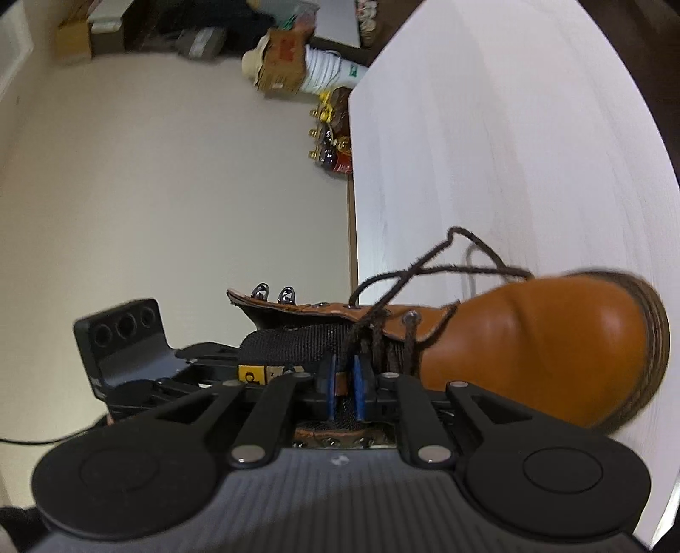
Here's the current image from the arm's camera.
What's the range from the camera to pixel x=614, y=349? [m] Roughly is fine.
Answer: 0.1m
Find the real distance, not the image one, between pixel x=573, y=109 and pixel x=211, y=117.
a: 2.0m
b: 4.1m
Answer: a
I want the depth gap: how far behind pixel x=383, y=64 is pixel x=188, y=185?
a: 1.1m
b: 0.6m
Answer: a
Is pixel x=168, y=229 more distant from the camera than 3.4m?
a: Yes
b: No
Answer: b
closer to camera: pixel x=573, y=109 or pixel x=296, y=234?
a: pixel x=296, y=234
b: pixel x=573, y=109
Answer: b
Would pixel x=211, y=117 be more than 0.7m from the camera in this shot?
a: No
b: Yes
Answer: b
